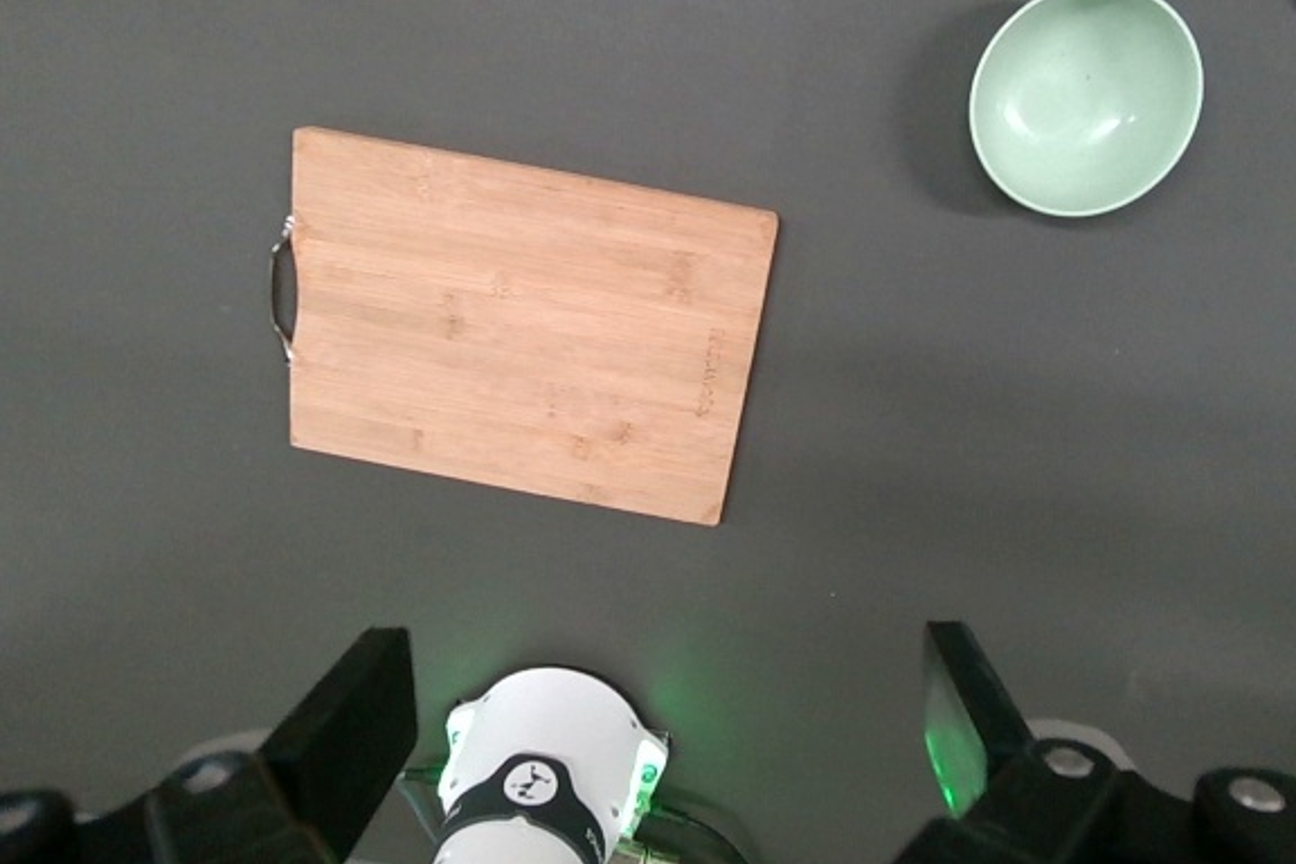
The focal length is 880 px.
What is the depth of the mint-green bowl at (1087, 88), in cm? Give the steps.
Real span ≈ 13.3 cm
Edge pixels: (1009, 20), (1164, 175)
Span in the image = √((1164 - 1009)² + (175 - 20)²) = 219 px
Depth = focal length × real span / span in the image = 880 × 13.3 / 219 = 53.4 cm
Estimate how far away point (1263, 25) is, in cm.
54.2
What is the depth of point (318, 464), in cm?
67.2
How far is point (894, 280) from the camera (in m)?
0.604
